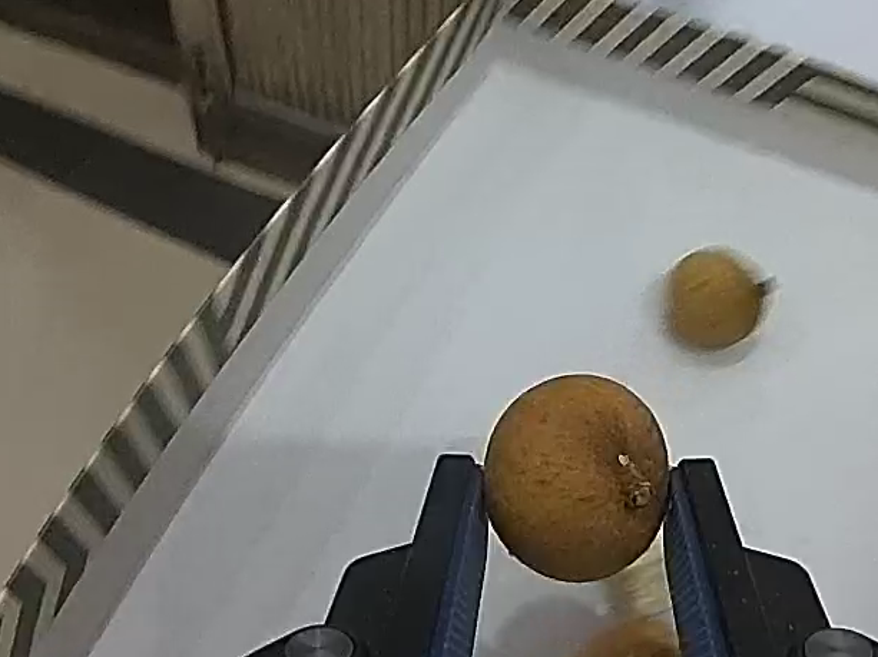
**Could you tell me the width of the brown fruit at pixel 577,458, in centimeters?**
2.4

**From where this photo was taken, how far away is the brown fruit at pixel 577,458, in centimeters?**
11.0

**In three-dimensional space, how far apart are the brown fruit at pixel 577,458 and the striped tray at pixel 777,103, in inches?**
7.0

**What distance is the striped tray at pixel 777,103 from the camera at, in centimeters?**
25.8

